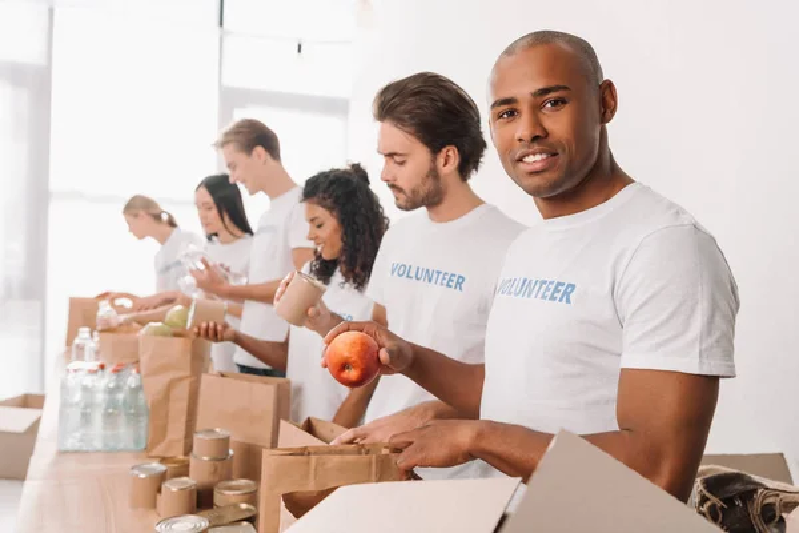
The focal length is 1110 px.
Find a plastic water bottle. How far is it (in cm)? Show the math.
Location: (113, 411)
Edges: (112, 451), (116, 365)
Span in the image = √((116 - 112)² + (451 - 365)²) = 86 px
Actual span ≈ 19.8 cm
Distance from the camera = focal length × actual span / span in the image = 1110 × 19.8 / 86 = 255.6 cm
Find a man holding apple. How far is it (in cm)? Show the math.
Location: (578, 300)
Edges: (526, 476), (586, 44)
Span in the image = √((586 - 526)² + (476 - 44)²) = 436 px
Actual span ≈ 73.8 cm
Distance from the camera = focal length × actual span / span in the image = 1110 × 73.8 / 436 = 187.9 cm
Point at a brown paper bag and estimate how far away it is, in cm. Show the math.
Location: (172, 391)
Edges: (169, 456), (173, 339)
Span in the image = √((173 - 169)² + (456 - 339)²) = 117 px
Actual span ≈ 25.9 cm
Distance from the camera = focal length × actual span / span in the image = 1110 × 25.9 / 117 = 245.7 cm
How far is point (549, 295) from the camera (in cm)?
191.0
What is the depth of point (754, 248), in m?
2.557
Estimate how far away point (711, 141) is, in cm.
265.5
